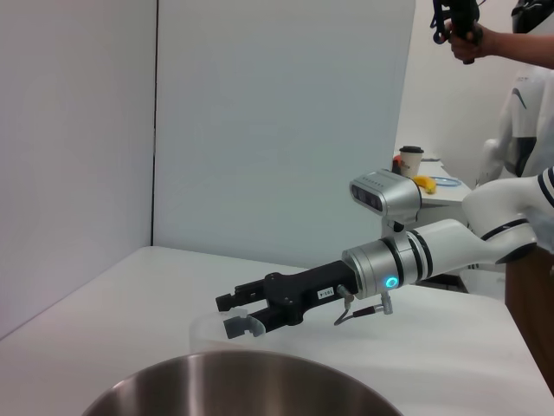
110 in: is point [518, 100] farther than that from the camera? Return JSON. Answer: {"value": false}
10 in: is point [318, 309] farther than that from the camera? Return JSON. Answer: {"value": true}
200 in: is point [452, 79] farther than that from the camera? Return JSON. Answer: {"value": false}
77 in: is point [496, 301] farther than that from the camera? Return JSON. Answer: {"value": false}
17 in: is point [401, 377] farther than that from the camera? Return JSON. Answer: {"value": true}
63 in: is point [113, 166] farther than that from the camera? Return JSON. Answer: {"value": false}
